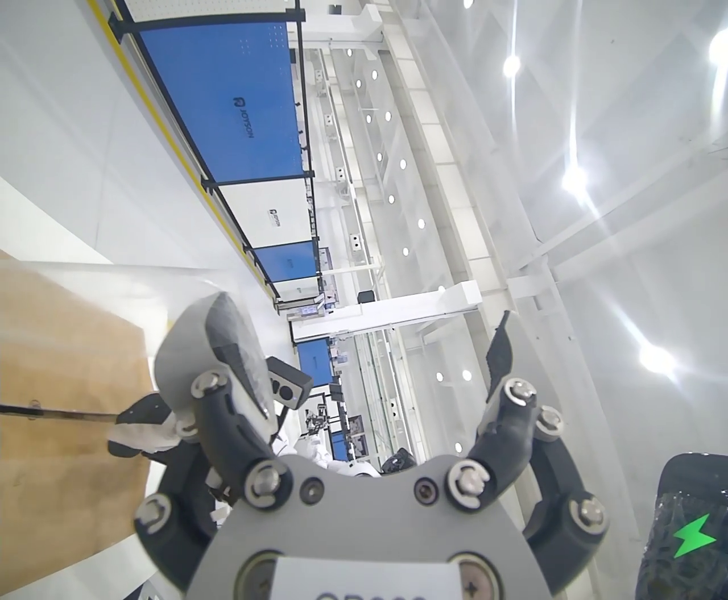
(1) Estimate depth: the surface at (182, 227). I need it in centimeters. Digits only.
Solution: 215.6
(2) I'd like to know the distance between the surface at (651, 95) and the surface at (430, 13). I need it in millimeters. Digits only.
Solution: 7445
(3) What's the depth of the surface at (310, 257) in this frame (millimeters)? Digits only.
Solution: 4655
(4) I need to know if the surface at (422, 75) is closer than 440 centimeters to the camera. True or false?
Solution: False.
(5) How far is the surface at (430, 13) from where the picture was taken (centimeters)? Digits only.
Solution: 799.6
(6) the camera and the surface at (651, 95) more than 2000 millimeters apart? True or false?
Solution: True.
